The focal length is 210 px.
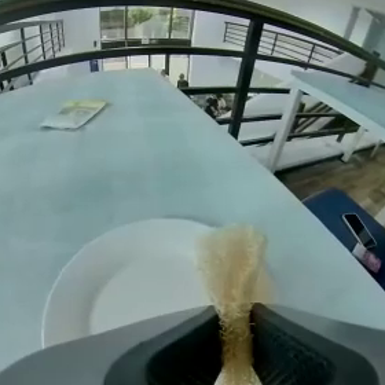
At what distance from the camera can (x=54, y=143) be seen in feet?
0.869

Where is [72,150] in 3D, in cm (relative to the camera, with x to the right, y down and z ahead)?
(-15.3, -5.3, 25.3)

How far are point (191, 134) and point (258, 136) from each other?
3.799ft

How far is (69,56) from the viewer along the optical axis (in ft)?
2.016

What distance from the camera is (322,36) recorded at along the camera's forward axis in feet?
2.796

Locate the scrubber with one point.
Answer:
(232, 263)

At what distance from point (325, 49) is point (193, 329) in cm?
597.7

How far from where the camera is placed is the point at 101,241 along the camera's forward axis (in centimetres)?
14.9

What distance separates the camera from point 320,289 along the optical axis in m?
0.130

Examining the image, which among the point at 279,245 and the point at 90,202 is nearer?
the point at 279,245

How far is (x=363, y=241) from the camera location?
0.522 metres

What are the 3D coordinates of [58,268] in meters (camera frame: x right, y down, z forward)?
(-0.103, 0.055, 0.142)

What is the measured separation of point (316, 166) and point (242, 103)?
1.001 meters

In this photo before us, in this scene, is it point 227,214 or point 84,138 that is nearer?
point 227,214

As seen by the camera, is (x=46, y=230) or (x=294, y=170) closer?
(x=46, y=230)

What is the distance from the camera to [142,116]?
1.068ft

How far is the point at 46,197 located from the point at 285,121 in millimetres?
1115

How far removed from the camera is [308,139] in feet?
5.380

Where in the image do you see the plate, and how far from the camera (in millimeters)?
[107, 289], 132 millimeters
